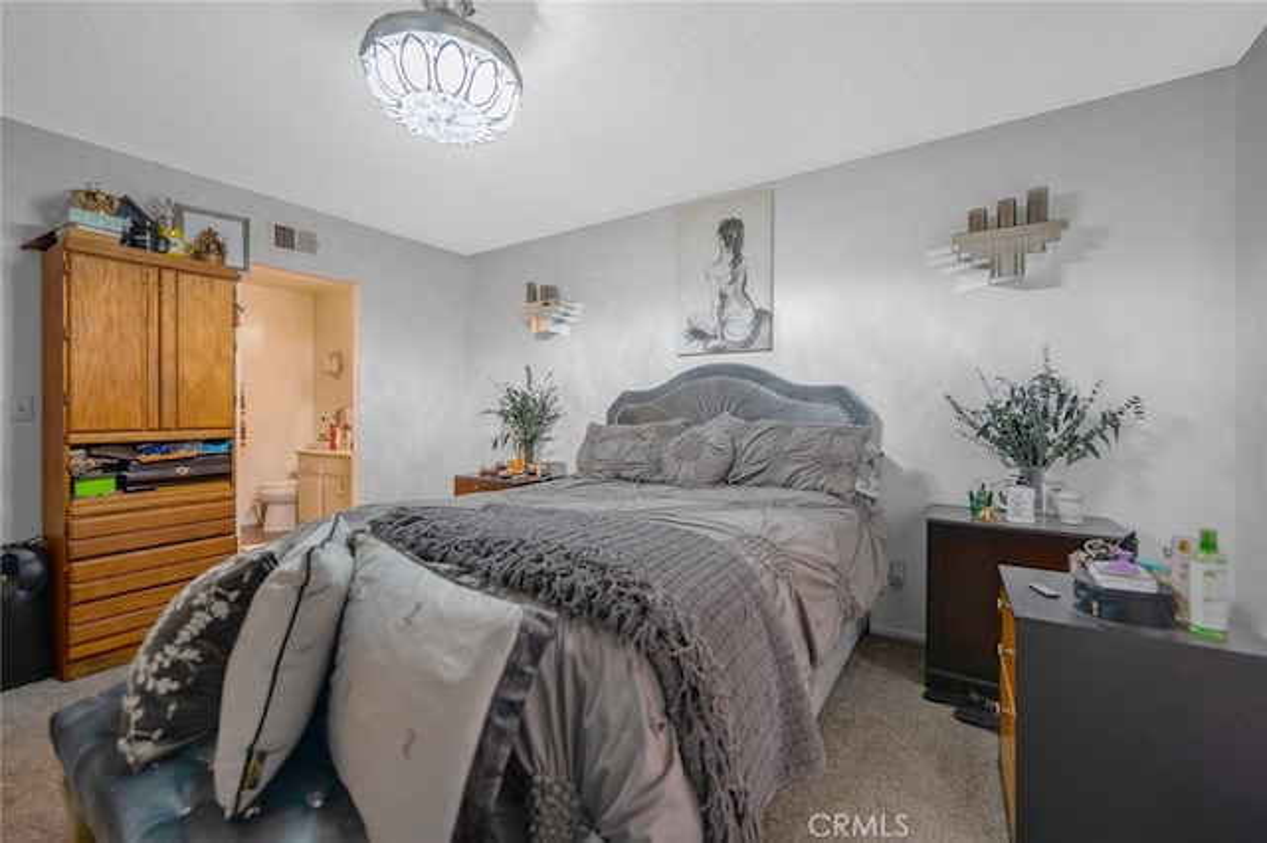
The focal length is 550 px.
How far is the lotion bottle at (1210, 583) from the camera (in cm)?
120.4
